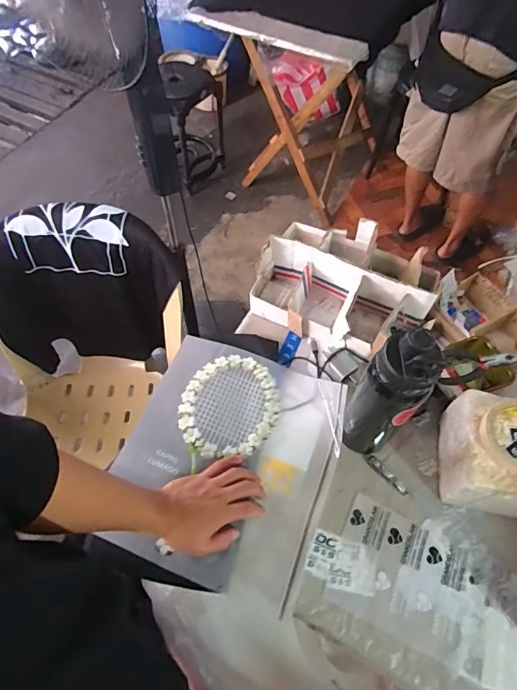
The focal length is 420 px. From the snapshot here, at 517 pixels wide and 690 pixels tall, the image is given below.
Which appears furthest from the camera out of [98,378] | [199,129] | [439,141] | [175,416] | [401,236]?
[199,129]

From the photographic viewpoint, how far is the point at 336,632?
0.54m

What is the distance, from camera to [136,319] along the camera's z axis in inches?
41.12

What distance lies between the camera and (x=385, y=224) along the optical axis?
2.00m

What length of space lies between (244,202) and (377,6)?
950 mm

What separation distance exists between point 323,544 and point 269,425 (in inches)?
7.35

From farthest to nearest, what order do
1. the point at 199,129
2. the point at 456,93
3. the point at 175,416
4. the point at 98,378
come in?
the point at 199,129 → the point at 456,93 → the point at 98,378 → the point at 175,416

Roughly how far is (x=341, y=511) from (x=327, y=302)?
1.222 feet

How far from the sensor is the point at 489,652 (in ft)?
1.74

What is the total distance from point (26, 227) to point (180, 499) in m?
0.64

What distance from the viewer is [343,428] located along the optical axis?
2.184 ft

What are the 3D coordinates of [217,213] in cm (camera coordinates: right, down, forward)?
(-19.6, -62.3, 201.2)

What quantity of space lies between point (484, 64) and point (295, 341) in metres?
0.99

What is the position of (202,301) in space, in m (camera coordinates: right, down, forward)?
(-0.225, -0.176, 1.720)

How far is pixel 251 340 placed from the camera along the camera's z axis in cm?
74.9

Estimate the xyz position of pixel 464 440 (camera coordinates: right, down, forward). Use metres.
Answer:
(0.283, 0.132, 0.583)

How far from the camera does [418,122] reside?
1.45 metres

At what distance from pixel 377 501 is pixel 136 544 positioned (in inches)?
13.75

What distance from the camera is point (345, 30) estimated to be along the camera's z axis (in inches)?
51.09

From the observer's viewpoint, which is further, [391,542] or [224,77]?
[224,77]

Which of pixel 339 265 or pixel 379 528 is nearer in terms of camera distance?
pixel 379 528

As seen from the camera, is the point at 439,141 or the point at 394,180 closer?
the point at 439,141

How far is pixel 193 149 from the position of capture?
2.05 m
